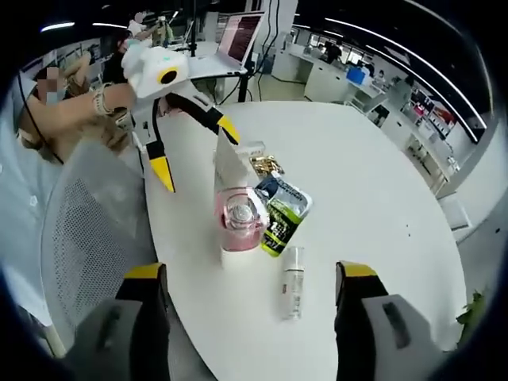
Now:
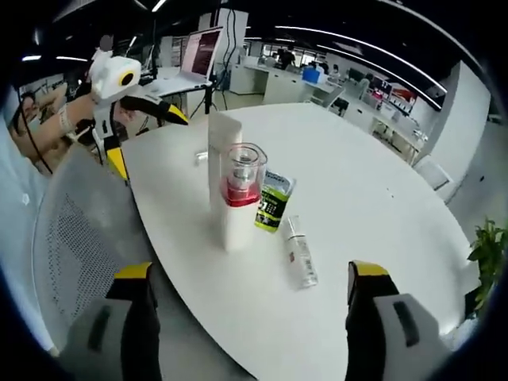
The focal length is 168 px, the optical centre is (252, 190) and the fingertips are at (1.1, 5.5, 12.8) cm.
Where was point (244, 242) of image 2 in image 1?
[243, 265]
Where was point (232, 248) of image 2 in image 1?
[230, 267]
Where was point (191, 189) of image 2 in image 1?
[205, 191]
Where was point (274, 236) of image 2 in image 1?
[274, 261]
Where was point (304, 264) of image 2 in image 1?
[293, 300]
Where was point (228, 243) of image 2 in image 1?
[226, 264]
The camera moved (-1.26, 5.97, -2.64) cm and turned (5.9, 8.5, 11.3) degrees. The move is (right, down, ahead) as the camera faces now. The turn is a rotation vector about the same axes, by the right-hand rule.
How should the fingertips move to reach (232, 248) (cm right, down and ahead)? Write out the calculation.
In image 1: (230, 267)
Lens distortion: too large to triangulate
Depth by eye: about 24.1 cm
Right of the camera: about -2.9 cm
Down from the camera: about 8.6 cm
From the fingertips = (right, down, depth) - fingertips = (-2.9, 8.6, 24.1) - (1.1, 5.5, 12.8) = (-4.0, 3.1, 11.3) cm
Is that point where the fingertips would close? no
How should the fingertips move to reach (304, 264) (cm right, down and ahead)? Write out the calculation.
In image 1: (293, 300)
Lens distortion: too large to triangulate
Depth by eye: about 21.7 cm
Right of the camera: about 7.5 cm
Down from the camera: about 10.6 cm
From the fingertips = (right, down, depth) - fingertips = (7.5, 10.6, 21.7) - (1.1, 5.5, 12.8) = (6.4, 5.1, 8.9) cm
Is that point where the fingertips would close? no
